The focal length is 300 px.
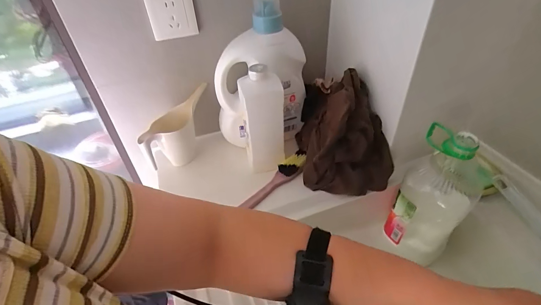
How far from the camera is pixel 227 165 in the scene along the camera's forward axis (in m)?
0.68

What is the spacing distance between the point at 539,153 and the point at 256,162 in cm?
58.1

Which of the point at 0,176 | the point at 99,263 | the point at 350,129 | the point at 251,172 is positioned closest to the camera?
the point at 0,176

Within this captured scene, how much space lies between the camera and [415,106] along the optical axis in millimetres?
571

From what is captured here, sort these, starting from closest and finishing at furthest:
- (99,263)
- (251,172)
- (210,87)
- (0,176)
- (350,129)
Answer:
(0,176) < (99,263) < (350,129) < (251,172) < (210,87)

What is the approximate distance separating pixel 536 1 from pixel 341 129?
355mm

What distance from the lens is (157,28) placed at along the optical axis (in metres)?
0.57

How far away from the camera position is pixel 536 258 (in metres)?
0.50

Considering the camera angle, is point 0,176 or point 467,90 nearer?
point 0,176

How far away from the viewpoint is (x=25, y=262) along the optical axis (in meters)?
0.17

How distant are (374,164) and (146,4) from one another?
0.53 metres

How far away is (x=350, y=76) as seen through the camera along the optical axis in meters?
0.62

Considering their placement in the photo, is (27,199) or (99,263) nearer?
(27,199)

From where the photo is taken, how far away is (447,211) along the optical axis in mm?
514

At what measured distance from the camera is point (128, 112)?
65.3 cm

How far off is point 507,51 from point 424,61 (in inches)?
5.81

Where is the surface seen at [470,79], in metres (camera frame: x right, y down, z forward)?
(0.363, -0.133, 0.539)

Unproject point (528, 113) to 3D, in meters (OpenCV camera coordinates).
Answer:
(0.497, -0.076, 0.573)

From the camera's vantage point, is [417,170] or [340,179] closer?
[417,170]

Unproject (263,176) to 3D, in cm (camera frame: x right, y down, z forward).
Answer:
(-1.5, 5.2, 65.7)

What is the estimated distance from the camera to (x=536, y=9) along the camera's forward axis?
0.47 meters

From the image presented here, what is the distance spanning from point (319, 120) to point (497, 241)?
0.40m

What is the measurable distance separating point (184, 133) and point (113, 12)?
0.26 m
